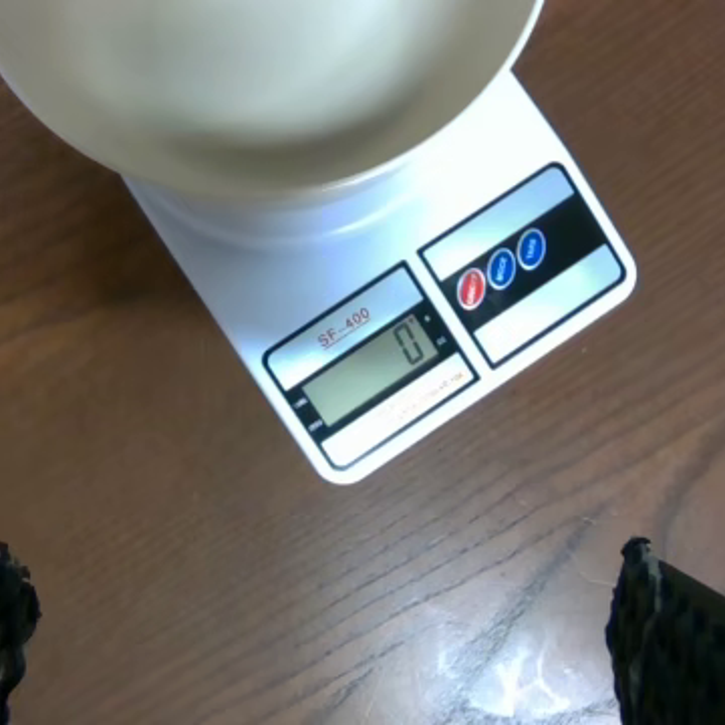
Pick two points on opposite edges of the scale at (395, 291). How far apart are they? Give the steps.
Physical span ≈ 15.1 cm
Opposite edges: (230, 339), (551, 127)
Apparent span = sqrt((551 - 230)^2 + (339 - 127)^2) = 385 px
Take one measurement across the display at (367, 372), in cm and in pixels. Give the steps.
Physical span ≈ 5.1 cm
Opposite edges: (314, 408), (425, 334)
Apparent span = sqrt((425 - 314)^2 + (408 - 334)^2) = 133 px
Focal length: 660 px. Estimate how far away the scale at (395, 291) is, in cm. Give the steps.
Depth = focal length * physical span / apparent span = 660 * 15.1 / 385 = 25.9 cm
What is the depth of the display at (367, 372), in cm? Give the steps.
Depth = focal length * physical span / apparent span = 660 * 5.1 / 133 = 25.3 cm
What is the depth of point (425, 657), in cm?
26.3
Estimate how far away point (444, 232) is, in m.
0.25
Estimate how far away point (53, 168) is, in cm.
27.6
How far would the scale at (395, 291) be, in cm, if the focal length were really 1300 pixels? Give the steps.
Depth = focal length * physical span / apparent span = 1300 * 15.1 / 385 = 51.0 cm
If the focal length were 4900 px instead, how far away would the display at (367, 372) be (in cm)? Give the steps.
Depth = focal length * physical span / apparent span = 4900 * 5.1 / 133 = 187.9 cm
